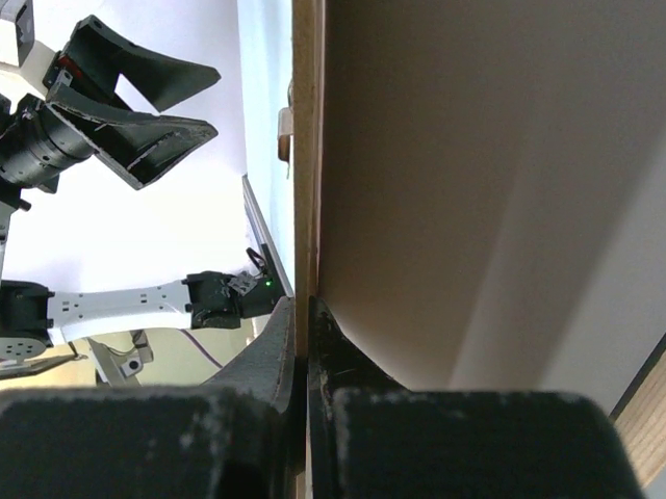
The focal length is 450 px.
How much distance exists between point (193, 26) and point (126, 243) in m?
0.475

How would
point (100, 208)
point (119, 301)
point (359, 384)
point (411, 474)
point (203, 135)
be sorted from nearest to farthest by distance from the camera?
point (411, 474) → point (359, 384) → point (203, 135) → point (119, 301) → point (100, 208)

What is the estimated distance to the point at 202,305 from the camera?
670 millimetres

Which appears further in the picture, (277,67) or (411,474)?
(277,67)

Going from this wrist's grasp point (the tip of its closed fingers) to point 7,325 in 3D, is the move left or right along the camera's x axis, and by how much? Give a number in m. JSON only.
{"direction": "left", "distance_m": 0.416}

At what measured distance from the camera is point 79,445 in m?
0.031

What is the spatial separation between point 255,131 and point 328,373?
0.702m

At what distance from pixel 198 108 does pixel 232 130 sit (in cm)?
8.0

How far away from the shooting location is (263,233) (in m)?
0.807

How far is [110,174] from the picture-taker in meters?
0.837

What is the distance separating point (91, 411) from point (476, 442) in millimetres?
28

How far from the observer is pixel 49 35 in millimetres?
658

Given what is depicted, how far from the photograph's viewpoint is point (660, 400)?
0.141 m

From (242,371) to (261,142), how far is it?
64.9 centimetres

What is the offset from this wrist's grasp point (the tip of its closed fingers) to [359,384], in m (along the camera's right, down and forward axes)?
(0.015, 0.006, -0.070)

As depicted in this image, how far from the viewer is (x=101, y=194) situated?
85.7cm

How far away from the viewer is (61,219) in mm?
858

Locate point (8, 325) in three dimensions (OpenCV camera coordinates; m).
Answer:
(-0.425, 0.100, 0.556)

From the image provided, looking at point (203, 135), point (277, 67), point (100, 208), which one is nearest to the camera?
point (203, 135)

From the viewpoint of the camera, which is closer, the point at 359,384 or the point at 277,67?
the point at 359,384

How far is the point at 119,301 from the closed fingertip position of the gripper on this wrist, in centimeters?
56.6

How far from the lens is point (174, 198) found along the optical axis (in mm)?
919

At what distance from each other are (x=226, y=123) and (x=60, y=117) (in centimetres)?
54.6

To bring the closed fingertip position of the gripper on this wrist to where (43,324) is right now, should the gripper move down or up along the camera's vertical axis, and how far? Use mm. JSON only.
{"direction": "down", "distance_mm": 84}

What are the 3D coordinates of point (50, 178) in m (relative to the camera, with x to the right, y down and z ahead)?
(-0.265, -0.067, 0.401)

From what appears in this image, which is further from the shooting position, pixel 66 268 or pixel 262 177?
pixel 66 268

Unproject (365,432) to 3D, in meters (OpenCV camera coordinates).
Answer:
(0.002, 0.013, 0.033)
